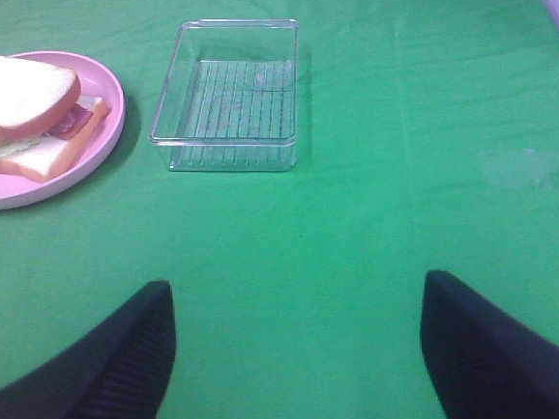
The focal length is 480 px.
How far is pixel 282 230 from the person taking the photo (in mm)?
422

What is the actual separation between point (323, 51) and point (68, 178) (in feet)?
1.044

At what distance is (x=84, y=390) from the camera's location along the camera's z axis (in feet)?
0.243

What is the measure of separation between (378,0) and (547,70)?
0.229m

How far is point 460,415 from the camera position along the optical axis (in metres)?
0.101

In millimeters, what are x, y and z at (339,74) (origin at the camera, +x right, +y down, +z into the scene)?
(69, -153, 542)

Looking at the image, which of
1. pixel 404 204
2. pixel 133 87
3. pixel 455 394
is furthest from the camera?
pixel 133 87

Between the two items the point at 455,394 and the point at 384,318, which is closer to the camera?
the point at 455,394

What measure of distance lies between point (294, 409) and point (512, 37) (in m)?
0.497

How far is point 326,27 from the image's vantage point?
1.953 ft

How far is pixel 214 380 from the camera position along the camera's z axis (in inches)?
13.79

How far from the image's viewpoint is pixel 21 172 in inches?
17.74

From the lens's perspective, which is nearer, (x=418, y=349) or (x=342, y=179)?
(x=418, y=349)

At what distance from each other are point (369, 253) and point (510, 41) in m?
0.349

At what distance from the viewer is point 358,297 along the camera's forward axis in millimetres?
382

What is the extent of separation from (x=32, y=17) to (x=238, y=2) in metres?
0.263

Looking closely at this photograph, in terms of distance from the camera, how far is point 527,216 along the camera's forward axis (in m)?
0.421

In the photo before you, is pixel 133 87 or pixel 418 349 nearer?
pixel 418 349

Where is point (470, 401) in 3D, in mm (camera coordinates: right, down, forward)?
(37, 37, 96)

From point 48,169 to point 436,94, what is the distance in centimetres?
39.5

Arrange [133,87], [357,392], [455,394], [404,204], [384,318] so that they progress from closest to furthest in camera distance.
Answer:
[455,394], [357,392], [384,318], [404,204], [133,87]

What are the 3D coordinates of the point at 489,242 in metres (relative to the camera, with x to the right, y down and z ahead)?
(0.177, 0.028, 0.407)

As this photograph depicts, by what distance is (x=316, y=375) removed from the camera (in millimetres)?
350
